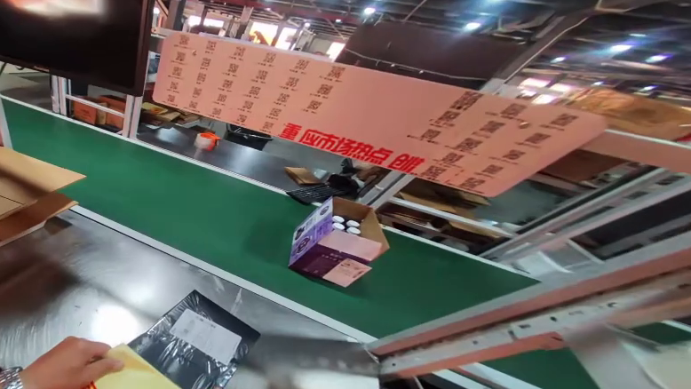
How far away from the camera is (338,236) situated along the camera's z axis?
105.9cm

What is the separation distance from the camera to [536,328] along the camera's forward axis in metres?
0.773

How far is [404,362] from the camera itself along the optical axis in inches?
35.97

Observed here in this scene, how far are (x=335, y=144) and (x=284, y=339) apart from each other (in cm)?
69.4

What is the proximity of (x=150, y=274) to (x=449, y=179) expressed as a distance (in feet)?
2.501

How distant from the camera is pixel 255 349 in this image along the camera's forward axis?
73.1 cm

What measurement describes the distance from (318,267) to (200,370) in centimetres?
70.4

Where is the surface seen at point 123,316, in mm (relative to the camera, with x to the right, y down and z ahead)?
(-493, 423, 551)

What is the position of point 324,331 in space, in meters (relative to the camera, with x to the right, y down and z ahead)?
(-0.039, 0.533, 0.922)

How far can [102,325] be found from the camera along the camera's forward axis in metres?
0.495

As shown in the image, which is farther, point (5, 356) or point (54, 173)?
point (54, 173)

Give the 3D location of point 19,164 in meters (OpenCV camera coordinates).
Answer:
(-0.872, -0.149, 0.512)

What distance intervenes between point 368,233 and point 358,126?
28.59 inches

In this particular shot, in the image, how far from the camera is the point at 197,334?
0.495 meters

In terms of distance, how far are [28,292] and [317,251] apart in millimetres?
997

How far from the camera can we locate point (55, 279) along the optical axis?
58.3 centimetres

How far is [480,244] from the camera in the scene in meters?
2.234

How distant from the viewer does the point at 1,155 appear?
0.511m

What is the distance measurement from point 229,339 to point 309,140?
1.742 feet
